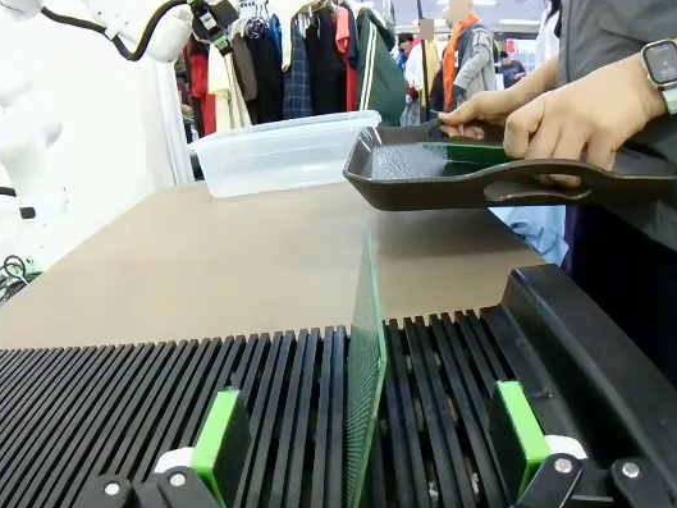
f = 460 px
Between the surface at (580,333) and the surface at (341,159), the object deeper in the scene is the surface at (341,159).
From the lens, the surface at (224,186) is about 30.6 inches away.
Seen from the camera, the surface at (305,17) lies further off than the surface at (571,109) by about 59.4 inches.
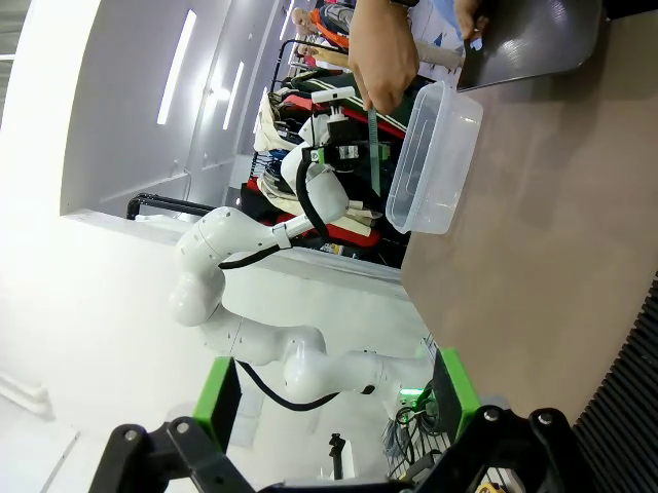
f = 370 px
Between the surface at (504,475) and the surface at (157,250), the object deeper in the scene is the surface at (157,250).
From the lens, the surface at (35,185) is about 69.4 inches away.
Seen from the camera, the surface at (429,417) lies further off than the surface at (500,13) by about 11.8 inches.
